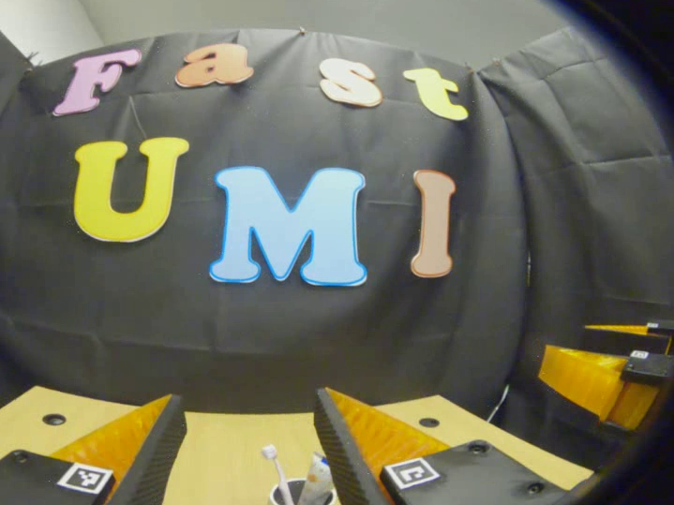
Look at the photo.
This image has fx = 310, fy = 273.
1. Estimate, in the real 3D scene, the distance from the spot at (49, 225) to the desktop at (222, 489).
That's roughly 73.3 cm.
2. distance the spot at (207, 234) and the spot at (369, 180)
Looks like 38.1 cm.
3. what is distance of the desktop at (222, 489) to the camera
Close to 30.6 cm.
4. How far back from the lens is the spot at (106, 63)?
I'd say 49.5 cm.
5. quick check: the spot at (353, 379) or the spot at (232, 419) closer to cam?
Should be the spot at (232, 419).
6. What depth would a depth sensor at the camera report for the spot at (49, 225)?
Around 44.7 cm.
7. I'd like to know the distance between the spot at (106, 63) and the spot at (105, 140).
Roughly 33.6 cm.
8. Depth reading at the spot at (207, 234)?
57.1 cm, roughly.
